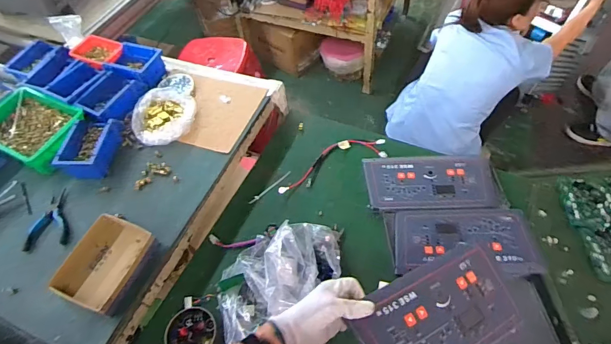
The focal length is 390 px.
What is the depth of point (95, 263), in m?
0.767
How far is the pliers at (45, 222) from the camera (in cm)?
89.1
